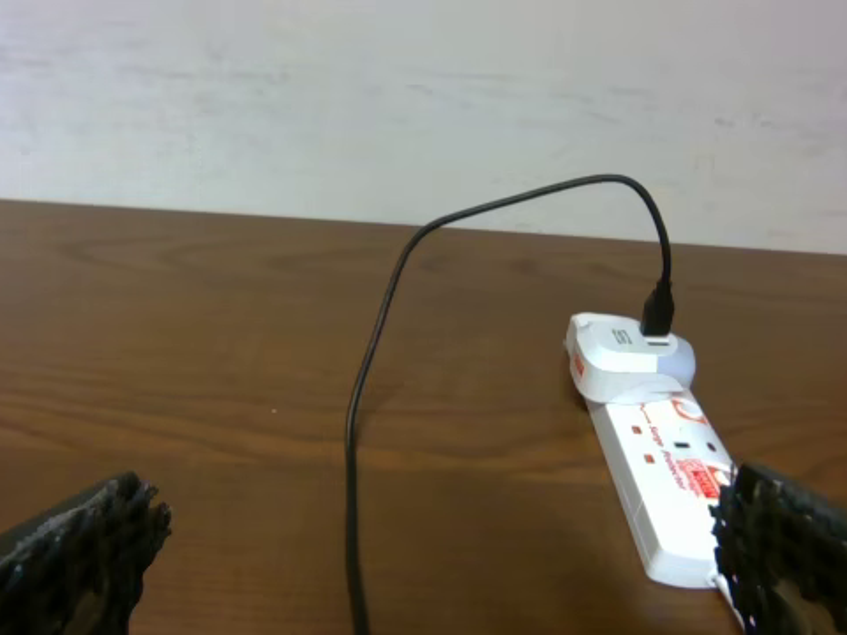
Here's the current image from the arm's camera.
Moving forward 500 mm along where it's aimed, does the hand stay short of the white adapter at (630,369)? (yes/no)

no

What side-to-side motion aligns the claw with the white adapter at (630,369)? Answer in a sentence.

To line the gripper up with the white adapter at (630,369), it needs to move 115 mm to the right.

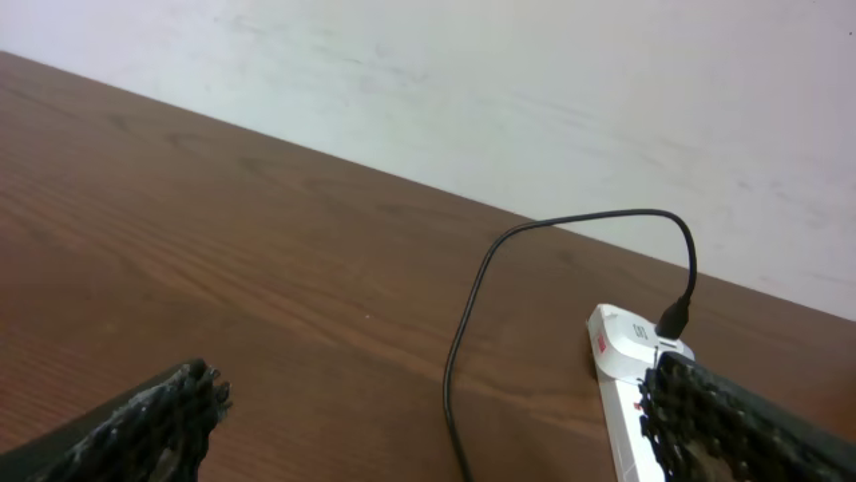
Moving forward 410 mm along where it's aimed, does the hand stay short of the white adapter? (yes/no)

no

What side-to-side motion aligns the claw with the white adapter? Answer in a sentence.

To line the gripper up with the white adapter, it needs to move 153 mm to the right.

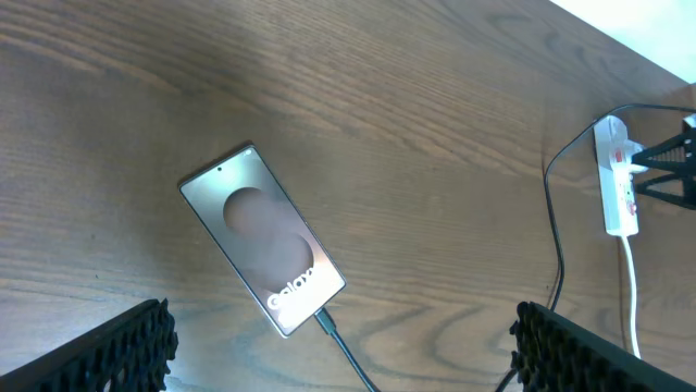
Moving forward 90 mm along where it's aimed, does the hand stay short of the phone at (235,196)? (yes/no)

yes

What side-to-side motion aligns the claw with the phone? Answer in a sentence.

To line the gripper up with the phone, it needs to move 104 mm to the left.

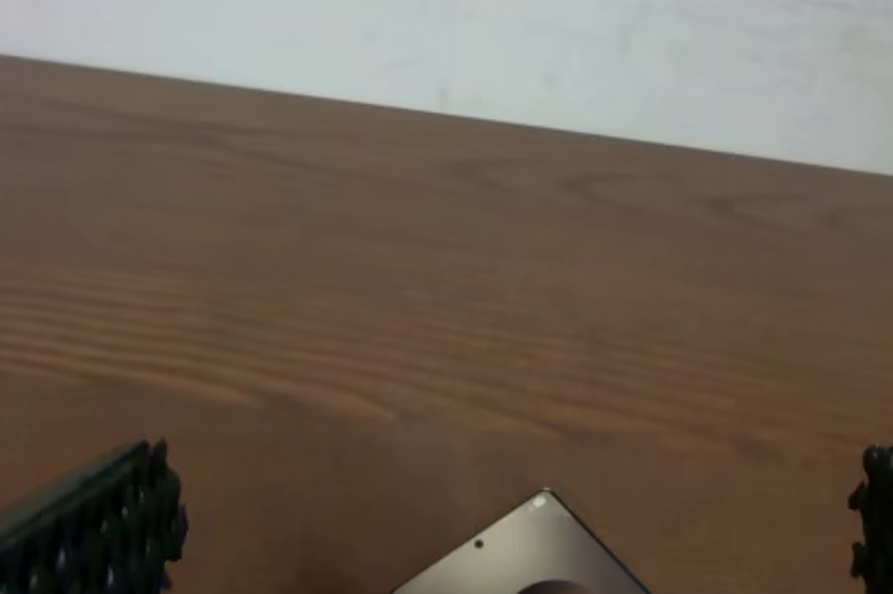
Moving forward 200 mm along where it's aimed, does the hand stay short of the phone? (yes/no)

no

What side-to-side motion aligns the claw with the phone? Answer in a sentence.

To line the gripper up with the phone, it needs to move 1 mm to the right.

